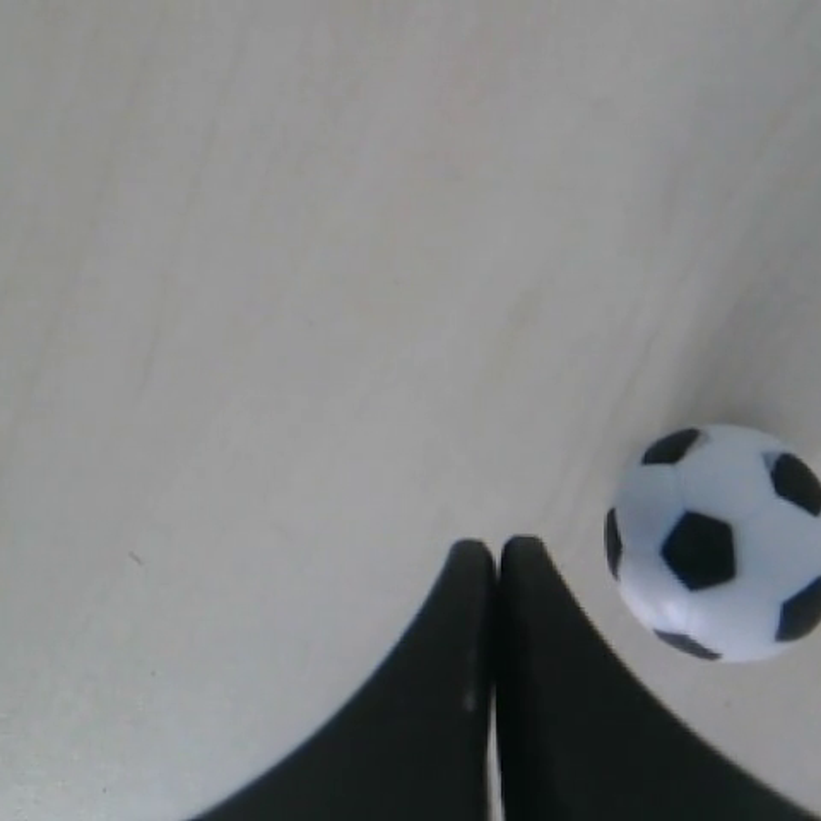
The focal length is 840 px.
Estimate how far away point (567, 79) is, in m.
0.13
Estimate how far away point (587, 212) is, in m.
0.13
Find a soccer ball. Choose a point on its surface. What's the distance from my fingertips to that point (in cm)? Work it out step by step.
Where the fingertips would meet: pixel (500, 599), depth ~ 12.0 cm
Soccer ball: pixel (720, 522), depth ~ 11.5 cm
Ahead = object depth - fingertip depth = 11.5 - 12.0 = -0.5 cm
Right of the fingertips ~ 3.0 cm
Down from the fingertips ~ -1.2 cm
Total distance = sqrt(ahead**2 + right**2 + down**2) = sqrt((-0.5)**2 + 3.0**2 + (-1.2)**2) = 3.3 cm
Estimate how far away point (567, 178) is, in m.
0.13
